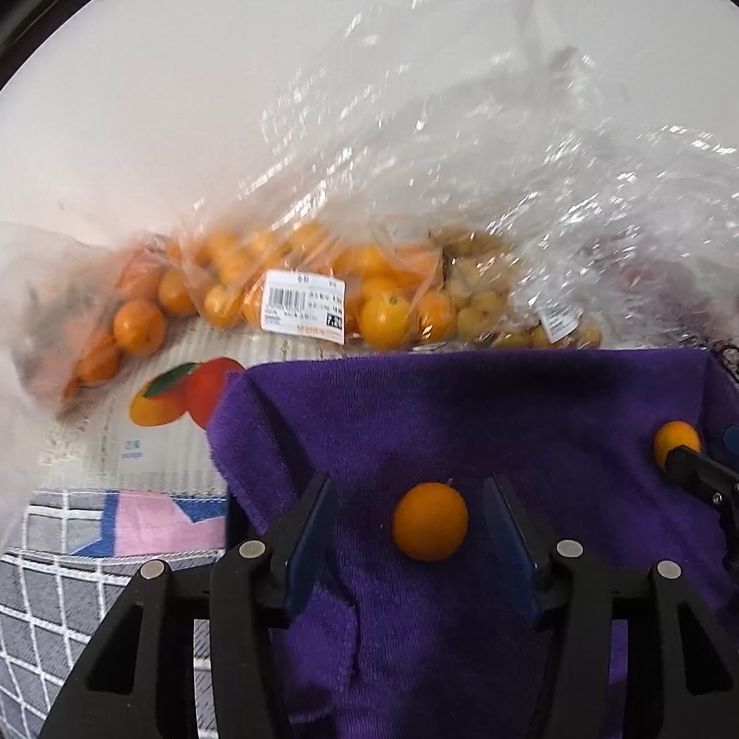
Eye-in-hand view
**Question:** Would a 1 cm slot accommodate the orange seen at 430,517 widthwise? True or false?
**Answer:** false

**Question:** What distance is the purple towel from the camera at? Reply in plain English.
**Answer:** The purple towel sits about 12.4 cm away.

